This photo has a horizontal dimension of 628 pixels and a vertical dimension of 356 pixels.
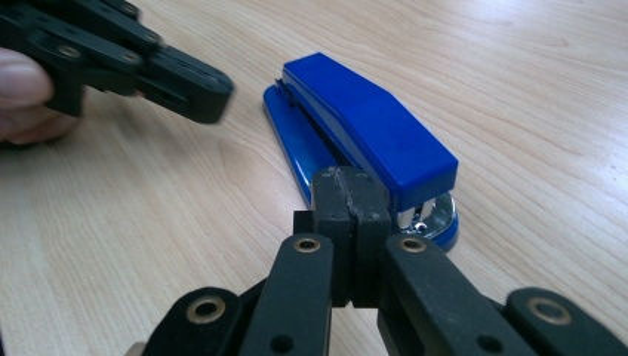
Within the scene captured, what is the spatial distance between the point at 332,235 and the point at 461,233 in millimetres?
93

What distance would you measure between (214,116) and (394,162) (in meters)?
0.114

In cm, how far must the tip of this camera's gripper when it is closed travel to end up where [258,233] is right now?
5.8

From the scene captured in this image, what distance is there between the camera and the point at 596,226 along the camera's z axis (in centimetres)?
14.2

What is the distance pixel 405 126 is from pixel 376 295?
0.046 meters

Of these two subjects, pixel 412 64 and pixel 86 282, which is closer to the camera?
pixel 86 282

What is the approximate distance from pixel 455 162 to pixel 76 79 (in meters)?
0.154

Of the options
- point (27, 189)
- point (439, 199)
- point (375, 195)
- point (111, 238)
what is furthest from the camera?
point (27, 189)

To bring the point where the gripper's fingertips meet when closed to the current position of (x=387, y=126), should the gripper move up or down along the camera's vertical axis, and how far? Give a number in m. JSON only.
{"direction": "up", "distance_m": 0.021}

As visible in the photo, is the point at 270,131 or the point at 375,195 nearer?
the point at 375,195

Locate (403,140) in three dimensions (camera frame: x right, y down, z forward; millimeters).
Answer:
(25, -10, 88)

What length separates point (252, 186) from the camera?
0.559 ft

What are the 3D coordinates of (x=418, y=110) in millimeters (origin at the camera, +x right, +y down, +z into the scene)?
(63, -40, 194)

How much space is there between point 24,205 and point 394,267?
208mm

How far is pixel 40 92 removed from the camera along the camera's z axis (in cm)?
13.1

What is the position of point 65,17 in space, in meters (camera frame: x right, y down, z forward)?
(-0.118, -0.077, 0.153)

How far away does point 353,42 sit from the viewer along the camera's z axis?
24.4 cm

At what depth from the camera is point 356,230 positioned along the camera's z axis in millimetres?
76

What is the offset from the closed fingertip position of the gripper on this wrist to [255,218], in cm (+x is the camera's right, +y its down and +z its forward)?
(-3.7, 1.4, 4.6)

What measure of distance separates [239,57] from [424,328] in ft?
0.776

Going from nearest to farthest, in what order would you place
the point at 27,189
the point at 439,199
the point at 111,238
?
the point at 439,199 → the point at 111,238 → the point at 27,189

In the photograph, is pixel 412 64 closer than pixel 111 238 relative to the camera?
No

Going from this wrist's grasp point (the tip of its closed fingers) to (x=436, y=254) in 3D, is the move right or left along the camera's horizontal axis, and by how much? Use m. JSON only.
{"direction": "right", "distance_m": 0.017}

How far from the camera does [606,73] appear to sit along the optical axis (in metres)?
0.200

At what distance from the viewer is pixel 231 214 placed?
6.34 inches

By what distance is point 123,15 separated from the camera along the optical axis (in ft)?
0.521

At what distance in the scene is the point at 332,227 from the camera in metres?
0.076
